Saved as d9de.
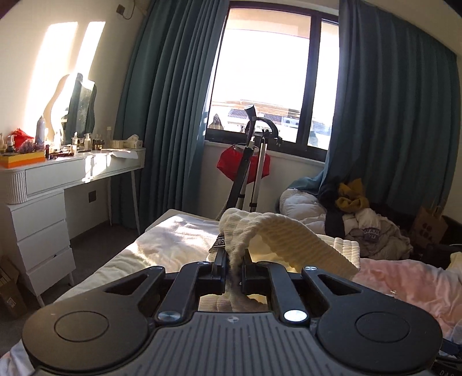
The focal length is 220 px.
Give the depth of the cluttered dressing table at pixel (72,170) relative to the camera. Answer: roughly 0.9 m
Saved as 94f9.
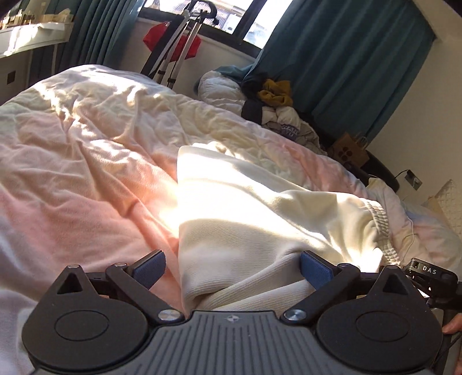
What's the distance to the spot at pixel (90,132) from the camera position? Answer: roughly 0.3 m
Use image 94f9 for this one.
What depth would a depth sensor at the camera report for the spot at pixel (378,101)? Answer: roughly 1.5 m
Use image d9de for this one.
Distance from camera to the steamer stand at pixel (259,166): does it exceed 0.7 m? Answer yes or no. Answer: yes
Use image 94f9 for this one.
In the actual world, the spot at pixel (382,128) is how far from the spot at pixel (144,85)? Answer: roughly 2.2 m
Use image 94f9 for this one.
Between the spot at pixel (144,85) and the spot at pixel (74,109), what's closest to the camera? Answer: the spot at pixel (74,109)
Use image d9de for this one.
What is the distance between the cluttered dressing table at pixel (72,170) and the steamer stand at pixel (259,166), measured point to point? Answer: roughly 1.1 m
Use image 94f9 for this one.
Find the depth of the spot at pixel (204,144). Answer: roughly 0.4 m
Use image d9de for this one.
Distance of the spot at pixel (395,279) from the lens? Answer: roughly 0.5 m
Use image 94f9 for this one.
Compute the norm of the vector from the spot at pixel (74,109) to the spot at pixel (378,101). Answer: roughly 2.2 m
